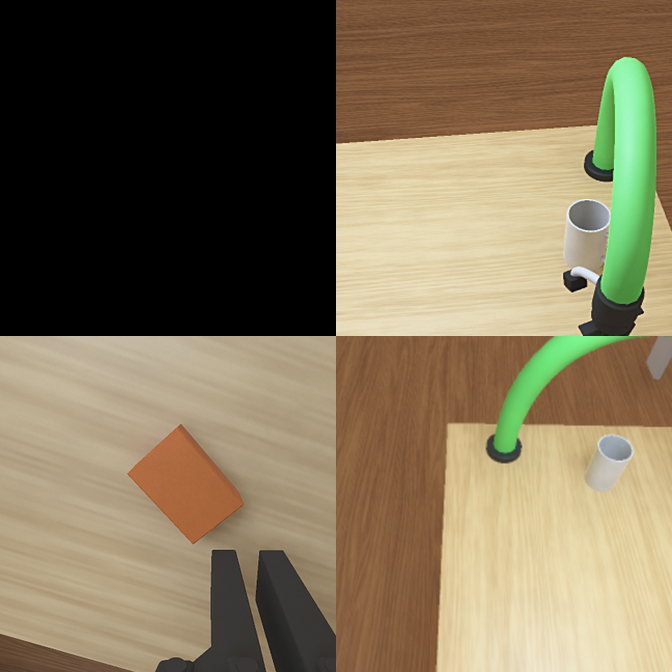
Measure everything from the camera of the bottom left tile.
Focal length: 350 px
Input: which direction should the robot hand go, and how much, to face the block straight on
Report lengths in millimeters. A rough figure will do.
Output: Left by 23 mm / up by 34 mm.
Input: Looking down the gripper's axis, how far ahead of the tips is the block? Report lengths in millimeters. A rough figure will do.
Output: Approximately 7 mm.
